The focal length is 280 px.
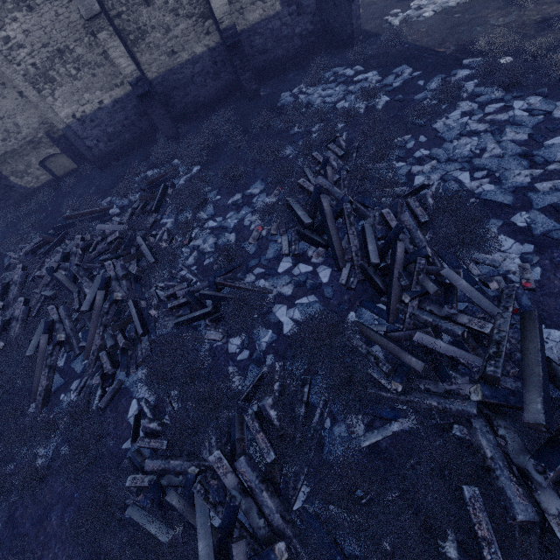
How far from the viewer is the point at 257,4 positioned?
38.3ft

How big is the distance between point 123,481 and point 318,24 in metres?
17.7

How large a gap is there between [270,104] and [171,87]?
4.78 m

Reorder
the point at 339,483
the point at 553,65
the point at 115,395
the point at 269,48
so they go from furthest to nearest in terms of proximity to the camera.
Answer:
the point at 269,48
the point at 553,65
the point at 115,395
the point at 339,483

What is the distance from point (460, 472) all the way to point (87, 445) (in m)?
6.75

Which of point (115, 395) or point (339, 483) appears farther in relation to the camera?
point (115, 395)

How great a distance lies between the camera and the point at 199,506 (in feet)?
14.3

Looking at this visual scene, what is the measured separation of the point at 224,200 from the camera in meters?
9.42

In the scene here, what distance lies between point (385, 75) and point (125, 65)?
398 inches

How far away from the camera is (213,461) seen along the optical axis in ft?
14.7

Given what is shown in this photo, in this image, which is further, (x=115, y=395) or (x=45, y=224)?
(x=45, y=224)

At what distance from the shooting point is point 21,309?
29.1 feet

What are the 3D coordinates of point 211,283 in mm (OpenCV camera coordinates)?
(-1689, 97, 6887)

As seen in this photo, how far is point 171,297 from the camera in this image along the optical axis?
7598 mm

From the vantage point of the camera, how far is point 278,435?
473cm

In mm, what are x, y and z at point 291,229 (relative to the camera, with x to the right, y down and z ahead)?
(317, -1352, 7523)

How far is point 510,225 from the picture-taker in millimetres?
5637

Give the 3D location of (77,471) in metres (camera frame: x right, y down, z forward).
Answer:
(-4.05, 3.82, 5.59)

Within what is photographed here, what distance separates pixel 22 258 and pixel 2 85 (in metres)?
7.45

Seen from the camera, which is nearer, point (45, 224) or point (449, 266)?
point (449, 266)

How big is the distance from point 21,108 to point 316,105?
13.0 metres

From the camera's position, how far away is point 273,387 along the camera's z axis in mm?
5246

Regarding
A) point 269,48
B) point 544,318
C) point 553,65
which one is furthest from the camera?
point 269,48
